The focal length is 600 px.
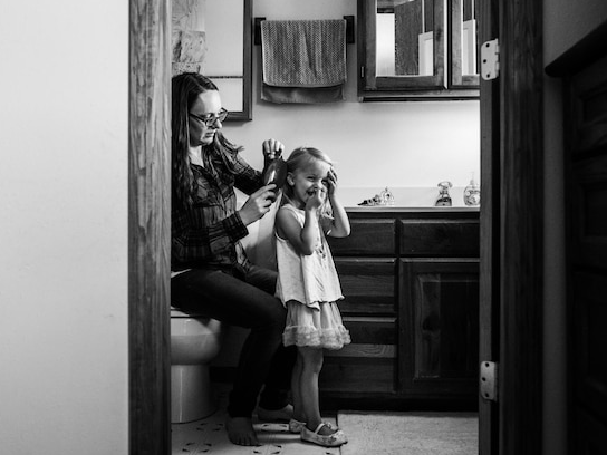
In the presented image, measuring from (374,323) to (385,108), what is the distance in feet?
3.35

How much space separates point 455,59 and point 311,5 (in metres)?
0.68

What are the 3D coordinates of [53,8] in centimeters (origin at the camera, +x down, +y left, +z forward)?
(-45, 51, 121)

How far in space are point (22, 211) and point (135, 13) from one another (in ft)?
1.52

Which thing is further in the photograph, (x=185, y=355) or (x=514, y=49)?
(x=185, y=355)

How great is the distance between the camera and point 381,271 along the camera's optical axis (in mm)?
2215

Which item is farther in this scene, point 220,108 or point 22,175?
point 220,108

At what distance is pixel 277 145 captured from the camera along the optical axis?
219 centimetres

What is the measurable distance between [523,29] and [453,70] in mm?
1412

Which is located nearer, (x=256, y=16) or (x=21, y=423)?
(x=21, y=423)

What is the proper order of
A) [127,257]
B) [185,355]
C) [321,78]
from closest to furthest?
1. [127,257]
2. [185,355]
3. [321,78]

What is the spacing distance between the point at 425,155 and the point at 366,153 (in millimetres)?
263

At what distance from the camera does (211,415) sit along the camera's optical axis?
2196 mm

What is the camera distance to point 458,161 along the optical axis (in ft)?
8.82

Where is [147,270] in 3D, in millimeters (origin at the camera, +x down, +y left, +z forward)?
(86, 313, 1198)

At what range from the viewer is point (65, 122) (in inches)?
47.9

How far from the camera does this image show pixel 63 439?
122cm

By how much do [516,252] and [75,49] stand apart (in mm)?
982

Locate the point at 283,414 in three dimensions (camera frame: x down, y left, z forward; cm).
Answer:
(66, 7, 212)

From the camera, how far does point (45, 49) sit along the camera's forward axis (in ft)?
3.99

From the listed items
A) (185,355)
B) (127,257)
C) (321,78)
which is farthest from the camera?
(321,78)

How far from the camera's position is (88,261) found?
1.21 m

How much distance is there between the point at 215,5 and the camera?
2.64 meters
